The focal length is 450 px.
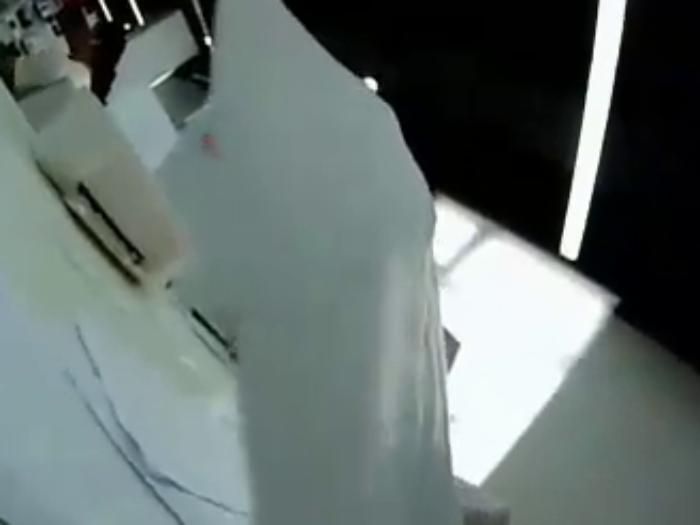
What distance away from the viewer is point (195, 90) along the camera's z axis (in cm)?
565.2

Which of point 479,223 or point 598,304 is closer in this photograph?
point 598,304

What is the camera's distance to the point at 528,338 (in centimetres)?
281.2

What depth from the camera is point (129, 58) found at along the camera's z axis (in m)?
4.68

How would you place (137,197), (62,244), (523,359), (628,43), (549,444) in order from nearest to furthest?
(62,244), (137,197), (628,43), (549,444), (523,359)

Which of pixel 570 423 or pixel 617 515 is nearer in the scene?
pixel 617 515

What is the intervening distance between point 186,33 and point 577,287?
553.2cm

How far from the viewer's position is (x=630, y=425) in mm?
2226

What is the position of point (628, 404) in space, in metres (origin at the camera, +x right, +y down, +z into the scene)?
(1.738, 0.869, 2.327)

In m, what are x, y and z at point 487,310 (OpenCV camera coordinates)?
(0.962, 0.330, 3.031)

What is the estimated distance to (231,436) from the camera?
509 mm

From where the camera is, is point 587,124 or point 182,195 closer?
point 182,195

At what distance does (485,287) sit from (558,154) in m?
1.10

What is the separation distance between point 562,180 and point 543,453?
1851mm

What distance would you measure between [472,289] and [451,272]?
8.97 inches

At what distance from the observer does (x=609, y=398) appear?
7.840 ft

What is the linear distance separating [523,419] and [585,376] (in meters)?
0.53

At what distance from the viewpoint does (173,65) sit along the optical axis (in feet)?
17.29

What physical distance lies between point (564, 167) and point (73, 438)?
311.7 centimetres

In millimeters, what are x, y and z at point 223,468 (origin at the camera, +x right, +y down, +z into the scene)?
(-121, 176, 360)

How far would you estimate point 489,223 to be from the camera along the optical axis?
3.60 m

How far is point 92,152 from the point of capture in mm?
670

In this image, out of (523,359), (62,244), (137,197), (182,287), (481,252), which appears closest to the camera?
(62,244)
